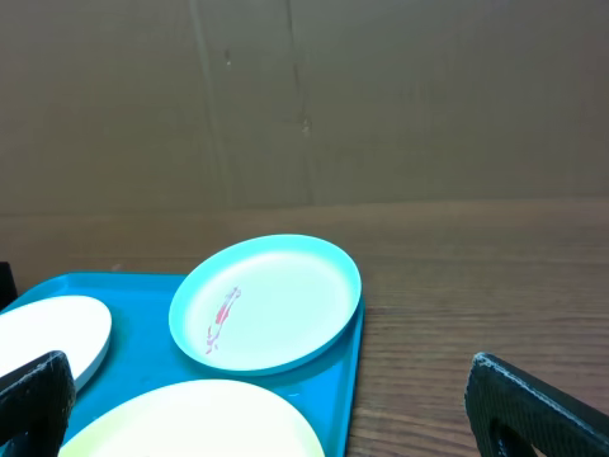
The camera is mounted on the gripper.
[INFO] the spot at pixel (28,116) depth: 0.706 m
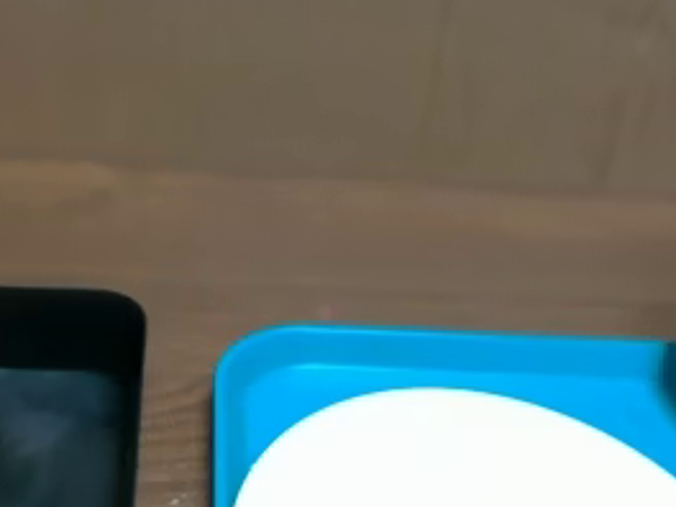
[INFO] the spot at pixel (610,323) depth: 0.491 m
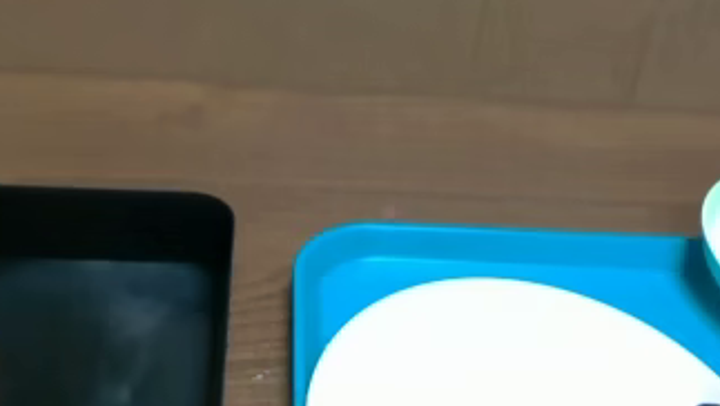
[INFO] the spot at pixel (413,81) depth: 0.627 m
